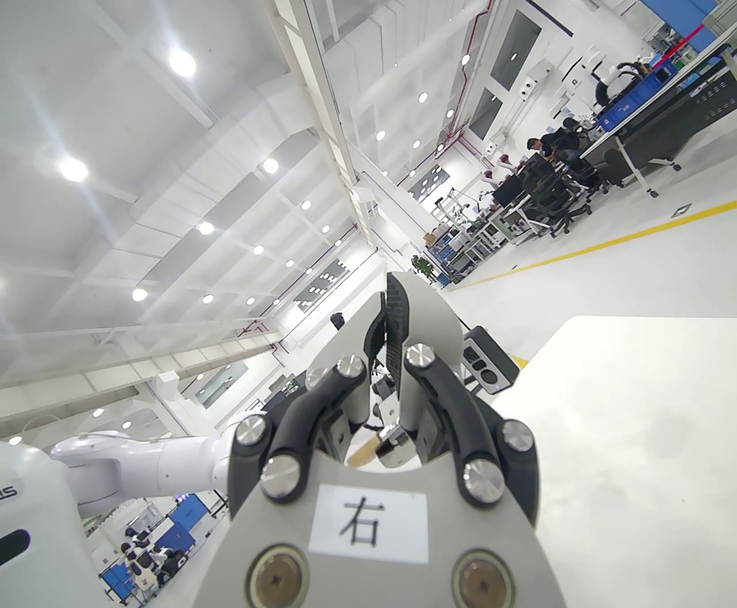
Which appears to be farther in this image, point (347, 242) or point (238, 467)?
point (347, 242)

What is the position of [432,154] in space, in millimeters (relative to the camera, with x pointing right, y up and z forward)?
(1482, 3240, 6565)

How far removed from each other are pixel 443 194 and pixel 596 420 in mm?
6778

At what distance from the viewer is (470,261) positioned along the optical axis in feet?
20.001

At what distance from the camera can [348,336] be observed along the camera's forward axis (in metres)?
0.105

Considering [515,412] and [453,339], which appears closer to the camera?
[453,339]

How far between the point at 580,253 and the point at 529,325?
1.040m

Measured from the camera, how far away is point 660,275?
5.253ft

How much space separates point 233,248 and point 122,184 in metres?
1.998

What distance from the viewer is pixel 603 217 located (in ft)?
9.919

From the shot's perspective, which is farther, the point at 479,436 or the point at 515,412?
the point at 515,412

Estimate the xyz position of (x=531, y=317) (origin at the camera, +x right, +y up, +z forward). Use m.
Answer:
(1.548, -0.267, 2.631)

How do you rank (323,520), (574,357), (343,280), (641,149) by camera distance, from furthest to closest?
(343,280)
(641,149)
(574,357)
(323,520)

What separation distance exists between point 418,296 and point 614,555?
338mm

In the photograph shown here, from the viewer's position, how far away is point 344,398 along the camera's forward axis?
0.081m

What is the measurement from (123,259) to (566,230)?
5670 mm

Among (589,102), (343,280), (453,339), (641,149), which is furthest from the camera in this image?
(343,280)

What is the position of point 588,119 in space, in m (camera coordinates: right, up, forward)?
(2.428, 1.901, 2.930)

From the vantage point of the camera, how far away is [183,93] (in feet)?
7.929

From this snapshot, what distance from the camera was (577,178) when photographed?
11.793 ft

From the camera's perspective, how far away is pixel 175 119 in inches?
101.68

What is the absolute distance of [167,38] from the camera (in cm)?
202.5

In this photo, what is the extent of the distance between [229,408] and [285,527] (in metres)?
7.136
